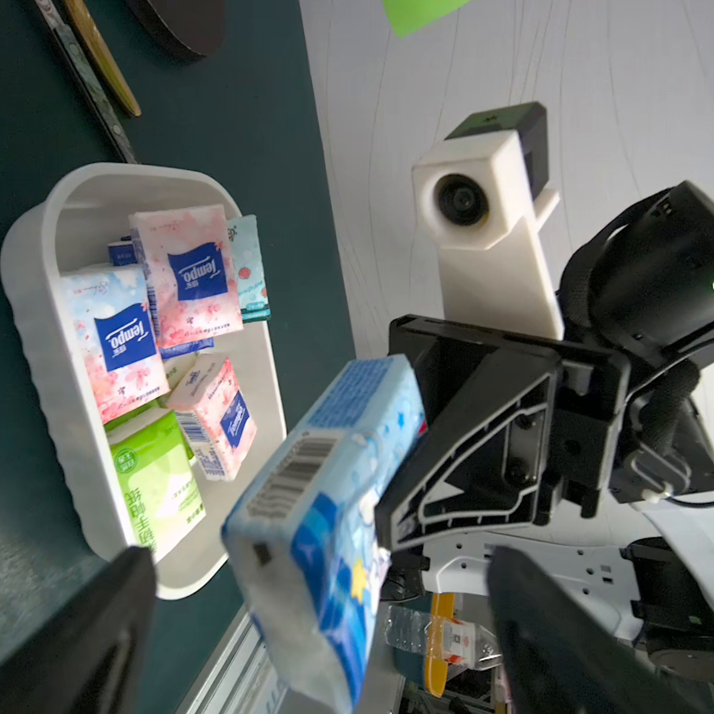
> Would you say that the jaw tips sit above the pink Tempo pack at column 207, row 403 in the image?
No.
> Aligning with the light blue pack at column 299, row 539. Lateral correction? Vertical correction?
Left 0.2 in, up 0.6 in.
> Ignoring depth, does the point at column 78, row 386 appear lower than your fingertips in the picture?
No.
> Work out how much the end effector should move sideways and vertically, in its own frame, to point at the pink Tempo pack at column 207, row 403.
Left 3.0 in, down 2.4 in.
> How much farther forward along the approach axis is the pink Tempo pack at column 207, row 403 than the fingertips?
Around 6.2 in.
